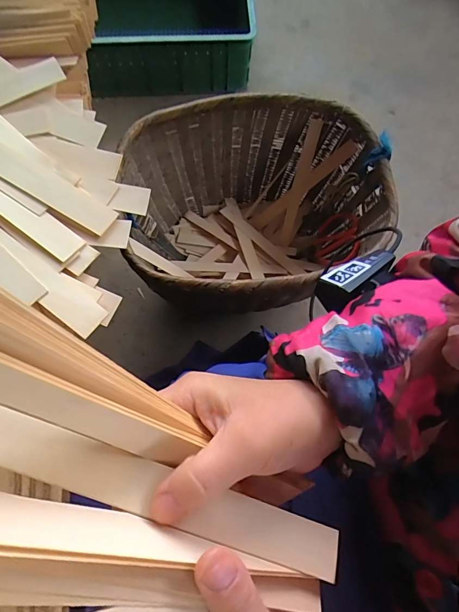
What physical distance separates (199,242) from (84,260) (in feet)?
1.63

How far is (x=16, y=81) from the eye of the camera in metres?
0.31

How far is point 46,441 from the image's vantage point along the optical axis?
0.591 ft

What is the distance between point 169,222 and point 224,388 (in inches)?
24.69

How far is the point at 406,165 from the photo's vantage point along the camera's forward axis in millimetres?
845

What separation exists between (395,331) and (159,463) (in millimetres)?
152

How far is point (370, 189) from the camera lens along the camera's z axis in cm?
61.8

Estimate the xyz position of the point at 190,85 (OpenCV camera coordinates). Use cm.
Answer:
(-9.4, -52.9, 91.2)

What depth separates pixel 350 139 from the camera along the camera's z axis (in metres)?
0.60

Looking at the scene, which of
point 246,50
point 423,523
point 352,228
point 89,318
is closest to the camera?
point 89,318

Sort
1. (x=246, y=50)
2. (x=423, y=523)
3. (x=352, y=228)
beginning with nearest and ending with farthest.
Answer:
(x=423, y=523) < (x=352, y=228) < (x=246, y=50)

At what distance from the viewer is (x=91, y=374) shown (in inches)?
6.56

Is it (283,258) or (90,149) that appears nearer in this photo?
(90,149)

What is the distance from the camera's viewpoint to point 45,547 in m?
0.15

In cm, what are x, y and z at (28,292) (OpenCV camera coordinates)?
(-13.8, -0.9, 26.1)

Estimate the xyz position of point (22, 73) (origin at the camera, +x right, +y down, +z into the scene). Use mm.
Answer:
(-172, -193, 316)

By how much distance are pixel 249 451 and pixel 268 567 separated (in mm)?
61

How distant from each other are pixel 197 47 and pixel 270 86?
0.682ft

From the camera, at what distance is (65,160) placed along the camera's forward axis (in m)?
0.30

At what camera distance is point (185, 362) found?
29.29 inches

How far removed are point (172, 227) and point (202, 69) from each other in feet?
1.31

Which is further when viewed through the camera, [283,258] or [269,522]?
[283,258]

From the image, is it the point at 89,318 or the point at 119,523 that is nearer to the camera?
the point at 119,523
